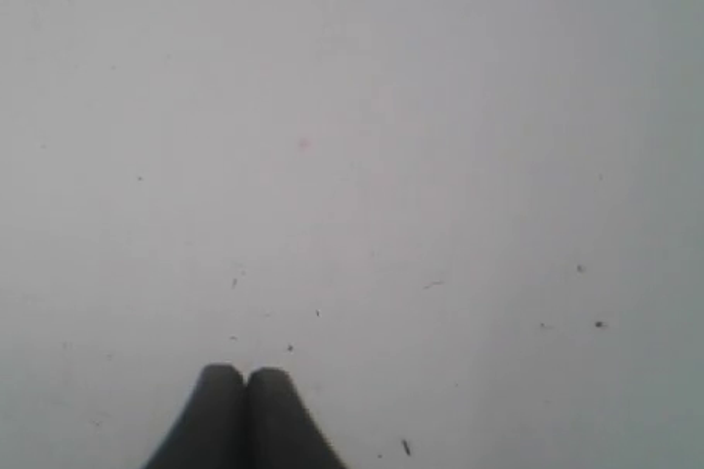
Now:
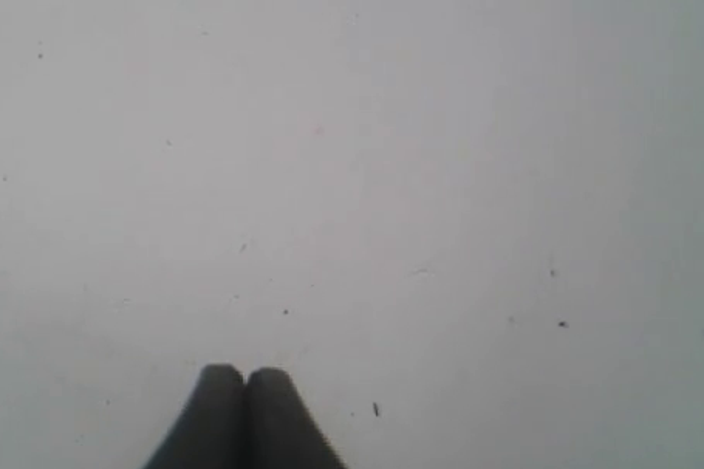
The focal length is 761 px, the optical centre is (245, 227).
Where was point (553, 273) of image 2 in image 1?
[580, 269]
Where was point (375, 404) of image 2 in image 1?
[404, 442]
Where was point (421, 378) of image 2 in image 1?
[451, 403]
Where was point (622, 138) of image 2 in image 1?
[634, 115]
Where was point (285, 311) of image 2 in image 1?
[289, 344]
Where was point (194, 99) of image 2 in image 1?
[164, 124]
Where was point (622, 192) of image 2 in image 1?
[643, 173]
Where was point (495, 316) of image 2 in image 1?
[524, 324]
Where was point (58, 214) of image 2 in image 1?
[27, 264]
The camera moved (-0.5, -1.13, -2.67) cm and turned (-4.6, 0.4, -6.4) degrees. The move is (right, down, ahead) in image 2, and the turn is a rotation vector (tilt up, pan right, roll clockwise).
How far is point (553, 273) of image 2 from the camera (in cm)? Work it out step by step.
In image 1: (580, 269)
Lens distortion: small
Without the rotation = (580, 269) rotated by (4.6, -0.4, 6.4) degrees = (569, 245)
Disparity in y = 245 - 273 = -28 px
Pixels from centre = 245 - 227 = 18 px
Depth = (focal length * move down - pixels from centre * move ahead) / disparity = (761 * (-1.13) - 18 * (-2.67)) / (-28) = (-859.93 - (-48.06)) / (-28) = -811.87 / (-28) = 29.0 cm
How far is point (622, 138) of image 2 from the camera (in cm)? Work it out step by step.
In image 1: (634, 115)
Lens distortion: small
Without the rotation = (634, 115) rotated by (4.6, -0.4, 6.4) degrees = (646, 97)
Disparity in y = 97 - 138 = -41 px
Pixels from centre = 97 - 227 = -130 px
Depth = (focal length * move down - pixels from centre * move ahead) / disparity = (761 * (-1.13) - (-130) * (-2.67)) / (-41) = (-859.93 - 347.1) / (-41) = -1207.03 / (-41) = 29.4 cm
